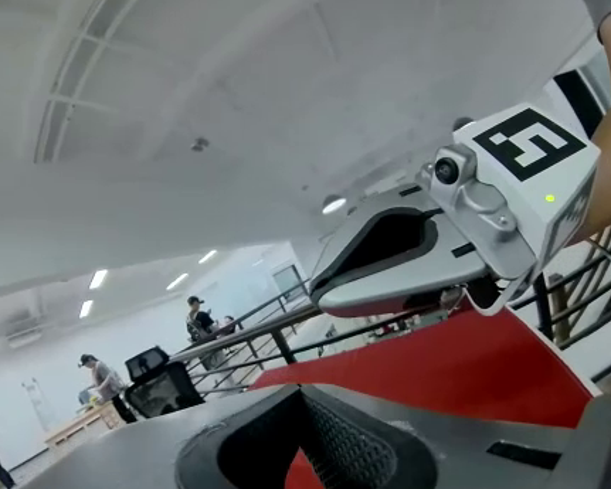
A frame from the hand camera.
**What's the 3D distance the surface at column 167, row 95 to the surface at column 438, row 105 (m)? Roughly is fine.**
5.5 m

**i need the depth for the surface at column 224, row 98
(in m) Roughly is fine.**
2.5 m

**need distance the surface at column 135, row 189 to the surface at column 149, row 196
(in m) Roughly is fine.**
0.2 m

